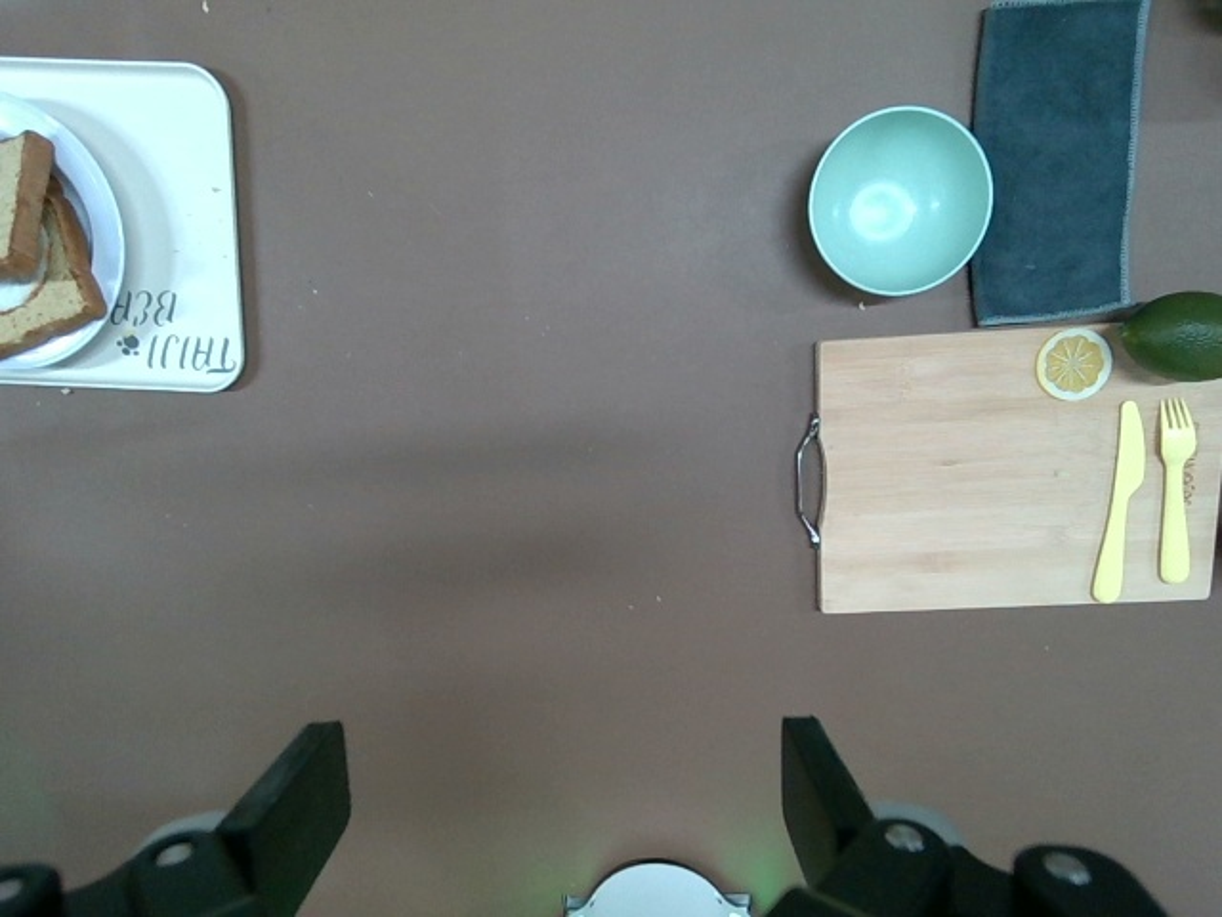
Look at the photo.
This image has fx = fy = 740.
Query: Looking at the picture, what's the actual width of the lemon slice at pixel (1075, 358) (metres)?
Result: 0.059 m
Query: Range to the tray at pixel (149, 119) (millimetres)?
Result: 607 mm
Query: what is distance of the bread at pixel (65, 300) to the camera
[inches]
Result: 23.7 in
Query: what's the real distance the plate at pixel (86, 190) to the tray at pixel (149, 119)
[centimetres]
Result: 8.1 cm
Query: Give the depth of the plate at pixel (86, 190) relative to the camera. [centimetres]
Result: 61.6 cm
